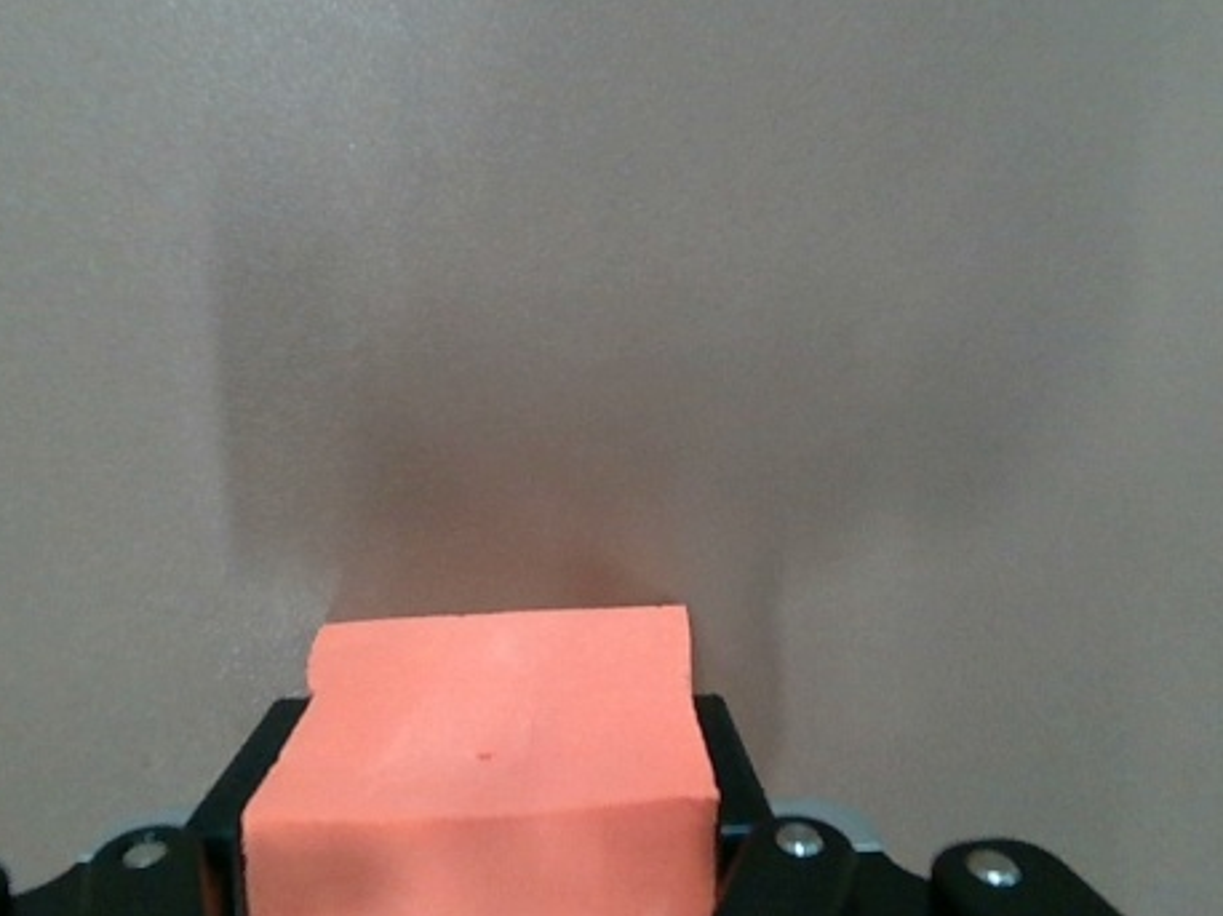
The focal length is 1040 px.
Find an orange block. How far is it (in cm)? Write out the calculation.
Pixel: (481, 821)
Endpoints: (249, 803), (714, 803)
Size in pixels = 714 - 249 = 465 px
True size ≈ 5.4 cm
Depth = focal length · true size / size in pixels = 1040 · 5.4 / 465 = 12.1 cm
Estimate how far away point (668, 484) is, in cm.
17.2
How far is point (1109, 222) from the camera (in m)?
0.166
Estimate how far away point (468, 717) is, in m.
0.140
